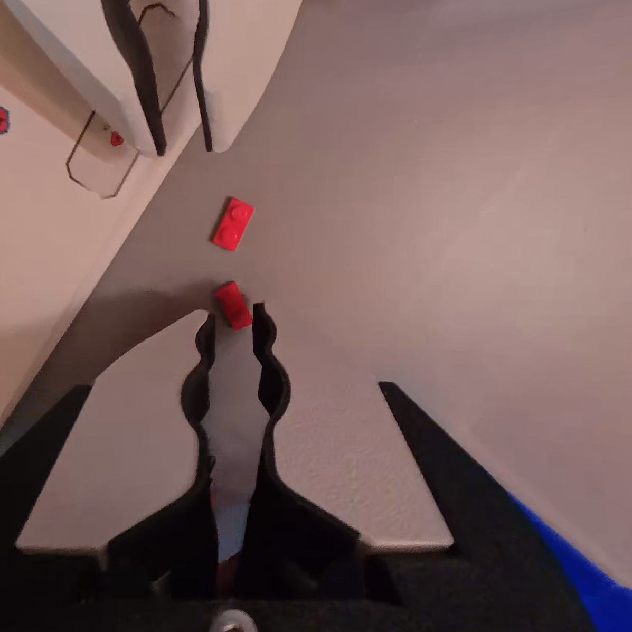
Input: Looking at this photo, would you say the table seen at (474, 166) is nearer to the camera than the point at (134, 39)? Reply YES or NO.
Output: NO
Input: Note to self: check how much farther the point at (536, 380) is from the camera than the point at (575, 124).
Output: Around 0.024 metres
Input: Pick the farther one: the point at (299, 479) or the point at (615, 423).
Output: The point at (615, 423)
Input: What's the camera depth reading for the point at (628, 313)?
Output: Around 0.183 metres
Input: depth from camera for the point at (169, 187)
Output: Around 0.136 metres
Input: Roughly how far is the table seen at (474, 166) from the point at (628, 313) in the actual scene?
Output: Around 0.084 metres
